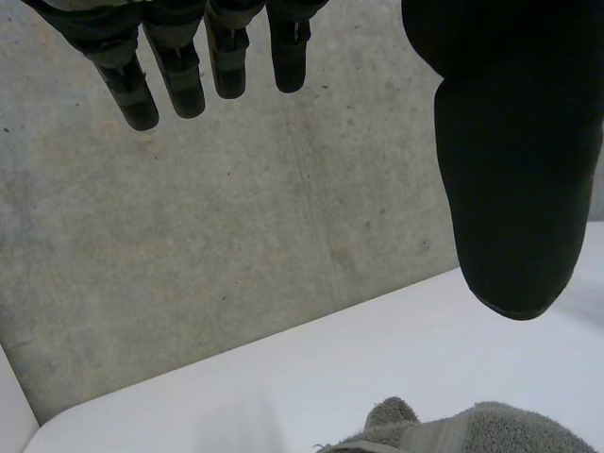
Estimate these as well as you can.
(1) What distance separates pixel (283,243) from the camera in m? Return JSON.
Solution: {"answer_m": 0.70}
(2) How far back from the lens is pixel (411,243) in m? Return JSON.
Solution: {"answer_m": 0.77}
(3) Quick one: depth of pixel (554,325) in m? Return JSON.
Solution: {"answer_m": 0.56}
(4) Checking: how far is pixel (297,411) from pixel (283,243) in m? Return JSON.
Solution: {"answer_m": 0.30}
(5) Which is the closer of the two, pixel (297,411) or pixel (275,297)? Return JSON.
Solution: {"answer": "pixel (297,411)"}
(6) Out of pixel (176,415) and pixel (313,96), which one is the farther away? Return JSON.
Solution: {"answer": "pixel (313,96)"}
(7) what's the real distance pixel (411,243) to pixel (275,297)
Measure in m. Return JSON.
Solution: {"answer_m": 0.30}
